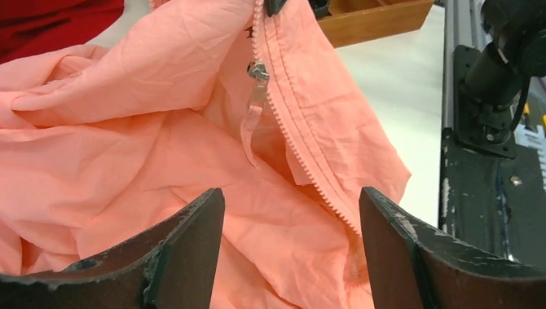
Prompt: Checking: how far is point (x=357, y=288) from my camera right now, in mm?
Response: 275mm

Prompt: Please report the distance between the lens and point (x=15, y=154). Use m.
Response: 0.239m

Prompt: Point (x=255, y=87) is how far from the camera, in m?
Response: 0.197m

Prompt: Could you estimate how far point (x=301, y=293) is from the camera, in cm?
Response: 25.0cm

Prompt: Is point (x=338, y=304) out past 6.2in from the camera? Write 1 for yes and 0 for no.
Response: 1

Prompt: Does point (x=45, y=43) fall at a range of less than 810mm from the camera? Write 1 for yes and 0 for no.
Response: 1

